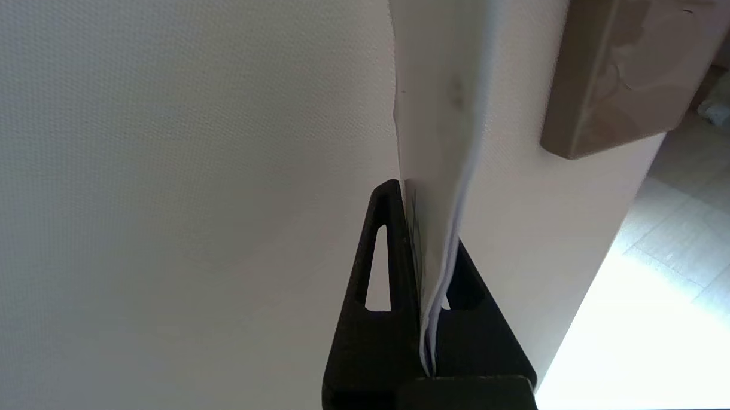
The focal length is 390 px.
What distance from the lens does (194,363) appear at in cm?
23.6

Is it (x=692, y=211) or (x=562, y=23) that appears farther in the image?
(x=692, y=211)

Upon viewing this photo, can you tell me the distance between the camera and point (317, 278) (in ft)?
0.72

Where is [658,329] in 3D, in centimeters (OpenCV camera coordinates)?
(75.8, 32.3, 97.7)

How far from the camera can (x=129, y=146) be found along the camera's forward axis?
0.454 ft

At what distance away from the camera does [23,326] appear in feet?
0.58

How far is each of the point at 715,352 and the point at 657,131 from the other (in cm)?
107.0

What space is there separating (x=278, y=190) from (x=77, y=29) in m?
0.09

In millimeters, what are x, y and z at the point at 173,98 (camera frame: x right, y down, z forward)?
(-66, -37, 133)

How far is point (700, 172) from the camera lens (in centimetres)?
130.8

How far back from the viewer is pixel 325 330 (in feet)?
0.85

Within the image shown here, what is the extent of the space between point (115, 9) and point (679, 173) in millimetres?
1678

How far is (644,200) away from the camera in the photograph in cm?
127.3

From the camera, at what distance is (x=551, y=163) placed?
0.23m

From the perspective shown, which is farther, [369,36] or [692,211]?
[692,211]

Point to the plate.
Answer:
(439, 100)

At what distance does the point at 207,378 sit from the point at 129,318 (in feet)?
0.27

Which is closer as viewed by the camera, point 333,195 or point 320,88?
point 320,88
